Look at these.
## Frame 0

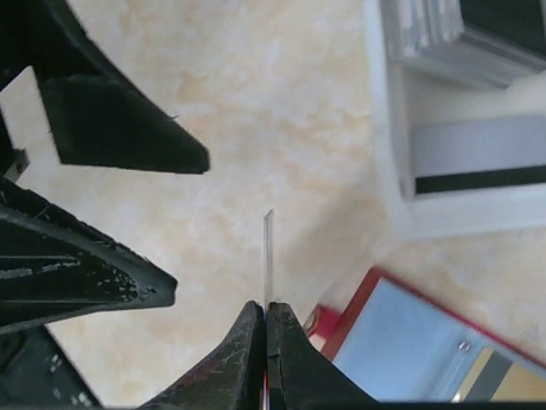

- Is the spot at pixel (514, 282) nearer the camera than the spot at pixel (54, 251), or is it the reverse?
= spot at pixel (54, 251)
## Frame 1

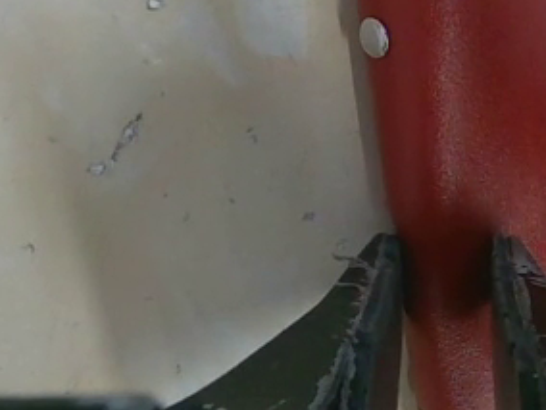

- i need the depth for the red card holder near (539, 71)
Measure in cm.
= 13.8
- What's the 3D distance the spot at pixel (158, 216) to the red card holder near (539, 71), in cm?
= 6.7
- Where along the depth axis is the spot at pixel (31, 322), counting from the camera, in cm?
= 13.2
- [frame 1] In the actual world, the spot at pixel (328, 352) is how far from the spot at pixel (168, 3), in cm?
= 6.4
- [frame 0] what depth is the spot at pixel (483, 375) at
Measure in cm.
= 30.6
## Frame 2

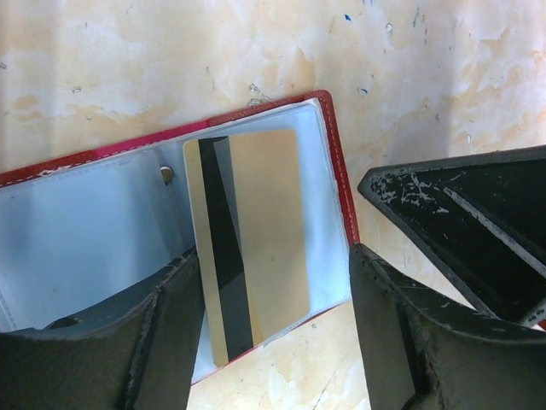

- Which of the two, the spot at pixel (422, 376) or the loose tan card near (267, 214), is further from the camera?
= loose tan card near (267, 214)
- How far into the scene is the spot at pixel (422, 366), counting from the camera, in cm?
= 7.3
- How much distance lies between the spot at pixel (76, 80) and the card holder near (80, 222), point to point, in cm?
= 5.0
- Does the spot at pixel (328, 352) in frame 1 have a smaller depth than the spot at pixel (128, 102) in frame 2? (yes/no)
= Yes
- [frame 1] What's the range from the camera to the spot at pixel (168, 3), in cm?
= 13.1
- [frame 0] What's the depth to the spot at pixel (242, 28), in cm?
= 44.7
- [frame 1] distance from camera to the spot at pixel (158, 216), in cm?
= 13.6
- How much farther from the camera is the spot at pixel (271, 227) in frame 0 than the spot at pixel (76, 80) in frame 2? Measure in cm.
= 26.4
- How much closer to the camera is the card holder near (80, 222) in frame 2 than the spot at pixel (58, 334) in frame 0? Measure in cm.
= 31.1
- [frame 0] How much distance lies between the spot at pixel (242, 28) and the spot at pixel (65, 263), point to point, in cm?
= 32.6
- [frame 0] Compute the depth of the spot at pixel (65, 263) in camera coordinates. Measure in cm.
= 17.2
